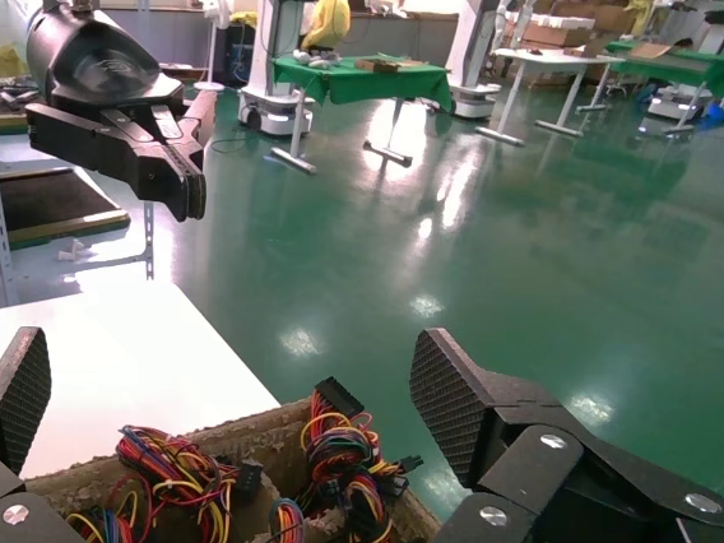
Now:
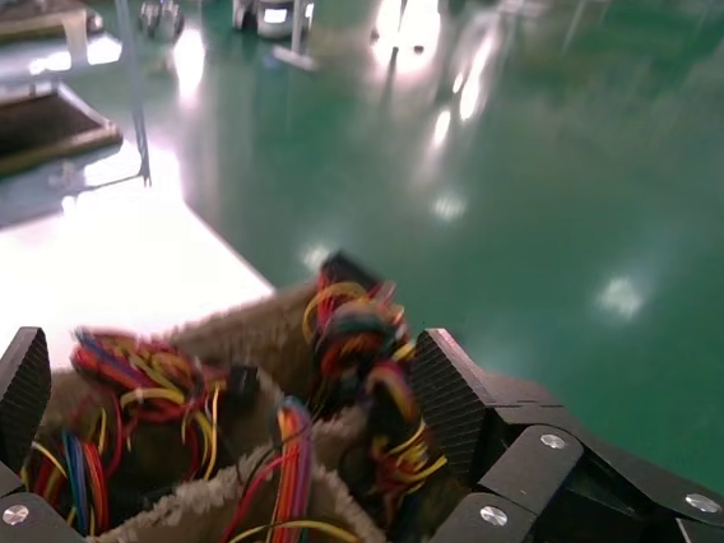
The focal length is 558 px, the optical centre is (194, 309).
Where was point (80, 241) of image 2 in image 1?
[93, 322]
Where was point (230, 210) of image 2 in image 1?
[220, 297]
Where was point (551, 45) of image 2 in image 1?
[525, 170]
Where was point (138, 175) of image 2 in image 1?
[141, 258]
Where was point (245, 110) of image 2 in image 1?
[243, 200]
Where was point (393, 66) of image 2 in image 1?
[382, 174]
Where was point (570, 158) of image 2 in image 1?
[539, 277]
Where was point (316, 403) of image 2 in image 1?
[302, 502]
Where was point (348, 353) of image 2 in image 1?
[334, 466]
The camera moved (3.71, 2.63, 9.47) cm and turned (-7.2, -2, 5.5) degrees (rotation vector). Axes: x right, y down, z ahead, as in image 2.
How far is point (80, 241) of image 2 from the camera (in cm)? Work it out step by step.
Same point in image 1: (93, 322)
Lens distortion: small
Corrected for the turn = (93, 322) rotated by (7.2, 2, -5.5) degrees = (111, 261)
Disparity in x = 111 − 80 = 31 px
Pixels from centre = 111 − 194 = -83 px
Depth = (focal length × move right − pixels from centre × move ahead) / disparity = (558 × 3.71 − (-83) × 9.47) / 31 = (2070.18 − (-786.01)) / 31 = 2856.19 / 31 = 92.1 cm
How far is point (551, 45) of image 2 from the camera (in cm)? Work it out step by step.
Same point in image 1: (525, 170)
Lens distortion: small
Corrected for the turn = (525, 170) rotated by (7.2, 2, -5.5) degrees = (548, 54)
Disparity in y = 54 − 45 = 9 px, too small to triangulate
Estimated depth ≈ 352.5 cm
